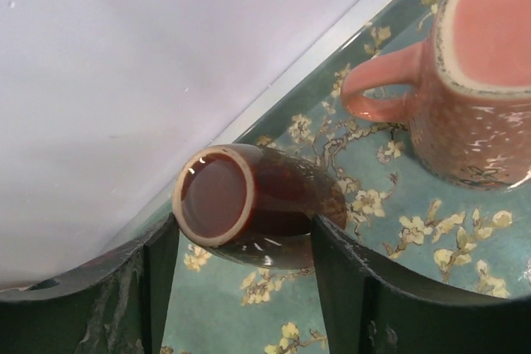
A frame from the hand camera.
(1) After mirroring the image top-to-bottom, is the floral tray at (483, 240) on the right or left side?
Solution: right
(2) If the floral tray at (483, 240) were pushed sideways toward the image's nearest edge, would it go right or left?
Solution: right
